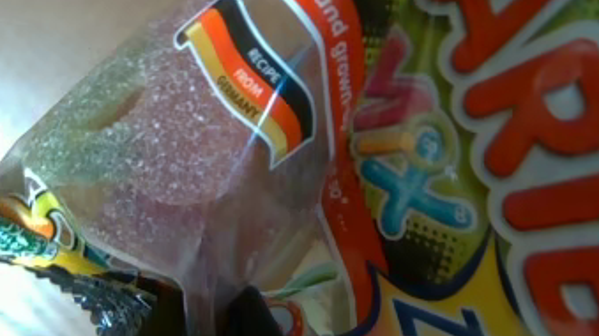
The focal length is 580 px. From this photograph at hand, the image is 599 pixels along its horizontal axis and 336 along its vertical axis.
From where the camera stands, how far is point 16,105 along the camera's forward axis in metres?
0.195

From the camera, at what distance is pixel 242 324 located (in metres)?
0.079

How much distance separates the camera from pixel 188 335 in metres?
0.081

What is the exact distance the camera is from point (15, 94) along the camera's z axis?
0.194 m

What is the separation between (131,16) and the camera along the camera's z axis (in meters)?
0.198
